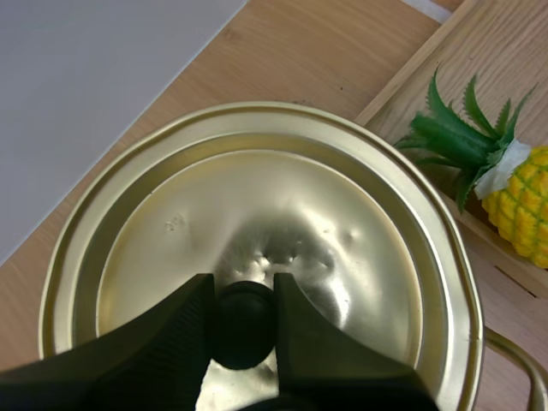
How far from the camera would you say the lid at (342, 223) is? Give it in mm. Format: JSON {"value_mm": 137}
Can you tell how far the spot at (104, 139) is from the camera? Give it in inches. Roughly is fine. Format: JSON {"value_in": 11}
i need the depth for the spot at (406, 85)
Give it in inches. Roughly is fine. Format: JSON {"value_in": 9}
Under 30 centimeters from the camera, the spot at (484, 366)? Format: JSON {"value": true}
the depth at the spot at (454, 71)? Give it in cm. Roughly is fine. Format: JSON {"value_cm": 24}
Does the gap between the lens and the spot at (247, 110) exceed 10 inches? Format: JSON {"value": false}
